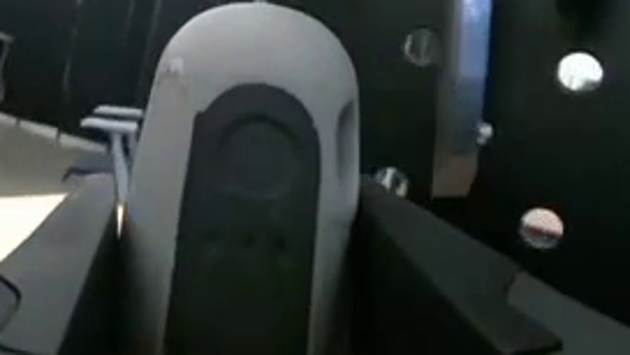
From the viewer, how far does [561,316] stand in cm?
7.3

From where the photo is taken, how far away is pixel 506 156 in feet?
0.431

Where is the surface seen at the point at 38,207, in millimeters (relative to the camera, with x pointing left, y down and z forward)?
(344, 40, 897)

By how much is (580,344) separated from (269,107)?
37 mm

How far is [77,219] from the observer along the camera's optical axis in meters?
0.085

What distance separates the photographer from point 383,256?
8.8cm

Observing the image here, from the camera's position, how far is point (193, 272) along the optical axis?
0.082m

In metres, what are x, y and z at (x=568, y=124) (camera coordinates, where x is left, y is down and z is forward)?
(-0.039, -0.009, 0.128)

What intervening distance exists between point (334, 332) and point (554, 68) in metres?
0.062

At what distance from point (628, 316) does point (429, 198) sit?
3.3 cm

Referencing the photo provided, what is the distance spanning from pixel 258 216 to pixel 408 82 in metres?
0.062

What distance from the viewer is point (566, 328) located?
70 millimetres

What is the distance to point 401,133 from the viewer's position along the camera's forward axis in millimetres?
138

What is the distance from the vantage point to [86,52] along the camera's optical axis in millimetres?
3892

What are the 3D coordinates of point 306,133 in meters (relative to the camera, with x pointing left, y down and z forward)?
(0.001, -0.005, 0.085)

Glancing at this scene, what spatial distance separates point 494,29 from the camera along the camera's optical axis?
0.430ft
